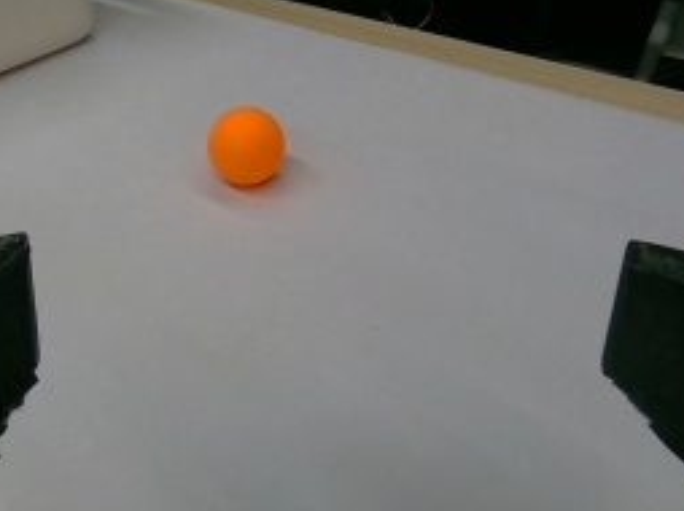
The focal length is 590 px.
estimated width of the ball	3.8 cm
